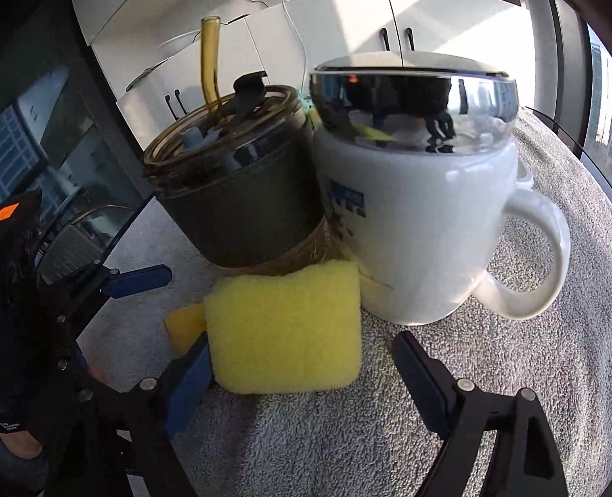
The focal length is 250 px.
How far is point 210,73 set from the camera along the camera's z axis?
85 millimetres

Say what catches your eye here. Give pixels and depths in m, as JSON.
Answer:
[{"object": "white mug", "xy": [417, 229], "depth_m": 0.072}, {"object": "yellow sponge", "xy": [284, 330], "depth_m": 0.091}]

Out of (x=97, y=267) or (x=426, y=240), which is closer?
(x=426, y=240)

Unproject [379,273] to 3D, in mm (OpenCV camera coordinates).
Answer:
(29, 10, 96)

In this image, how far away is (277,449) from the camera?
0.094 meters

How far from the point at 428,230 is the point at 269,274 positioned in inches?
3.41

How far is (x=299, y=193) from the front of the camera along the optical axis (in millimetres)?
108

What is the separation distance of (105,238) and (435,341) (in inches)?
89.89

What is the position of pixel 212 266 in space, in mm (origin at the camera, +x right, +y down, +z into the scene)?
(-79, 14, 197)

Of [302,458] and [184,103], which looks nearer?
[302,458]

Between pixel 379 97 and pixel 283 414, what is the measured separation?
5.49 inches

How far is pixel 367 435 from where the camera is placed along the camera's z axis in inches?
3.54

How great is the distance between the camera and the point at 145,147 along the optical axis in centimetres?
94.0

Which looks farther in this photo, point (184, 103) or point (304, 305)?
point (184, 103)

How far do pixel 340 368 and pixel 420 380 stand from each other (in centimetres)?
3.4

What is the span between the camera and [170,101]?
0.719m

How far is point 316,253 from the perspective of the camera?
5.53 inches

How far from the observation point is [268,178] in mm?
95
